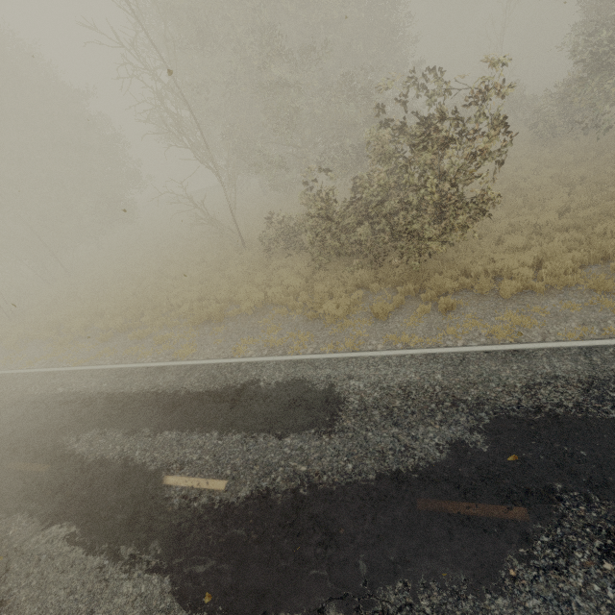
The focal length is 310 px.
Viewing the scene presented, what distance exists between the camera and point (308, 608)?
13.6 ft

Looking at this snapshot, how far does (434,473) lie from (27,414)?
1171 cm

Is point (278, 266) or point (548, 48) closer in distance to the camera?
point (278, 266)

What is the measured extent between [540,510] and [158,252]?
2401 centimetres

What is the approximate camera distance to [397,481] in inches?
204

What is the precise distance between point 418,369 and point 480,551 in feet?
11.6

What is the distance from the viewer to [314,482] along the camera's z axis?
552cm

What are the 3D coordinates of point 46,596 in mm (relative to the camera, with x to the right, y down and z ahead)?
(-4365, 4831, 5145)

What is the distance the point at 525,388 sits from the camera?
6047mm

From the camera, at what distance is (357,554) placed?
14.8ft

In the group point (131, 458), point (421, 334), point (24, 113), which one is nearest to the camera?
point (131, 458)

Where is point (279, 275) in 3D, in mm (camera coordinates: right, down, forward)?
(-1276, -1448, 13836)

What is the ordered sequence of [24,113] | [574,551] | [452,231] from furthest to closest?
1. [24,113]
2. [452,231]
3. [574,551]

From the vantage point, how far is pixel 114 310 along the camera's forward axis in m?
14.9

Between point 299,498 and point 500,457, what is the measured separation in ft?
11.3

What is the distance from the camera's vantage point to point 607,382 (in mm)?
5727

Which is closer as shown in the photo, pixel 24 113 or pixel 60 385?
pixel 60 385

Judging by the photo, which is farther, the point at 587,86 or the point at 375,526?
the point at 587,86

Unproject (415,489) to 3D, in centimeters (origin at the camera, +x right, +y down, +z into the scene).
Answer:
(176, 297, 501)

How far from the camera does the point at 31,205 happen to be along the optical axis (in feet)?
67.5

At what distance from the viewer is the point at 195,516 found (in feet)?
18.3

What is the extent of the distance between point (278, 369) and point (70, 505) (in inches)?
205
